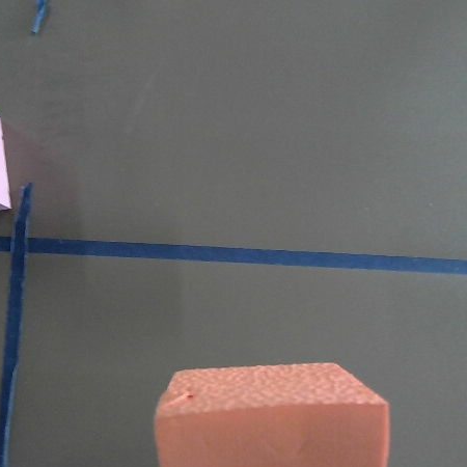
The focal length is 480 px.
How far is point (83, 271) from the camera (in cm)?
30.9
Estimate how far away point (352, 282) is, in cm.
31.4
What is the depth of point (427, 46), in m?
0.335
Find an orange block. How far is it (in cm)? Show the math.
Pixel: (277, 431)
Edge pixels: (155, 430), (388, 430)
Apparent span = 388 − 155 = 233 px
True span ≈ 5.6 cm
Depth = focal length × true span ÷ apparent span = 480 × 5.6 ÷ 233 = 11.5 cm
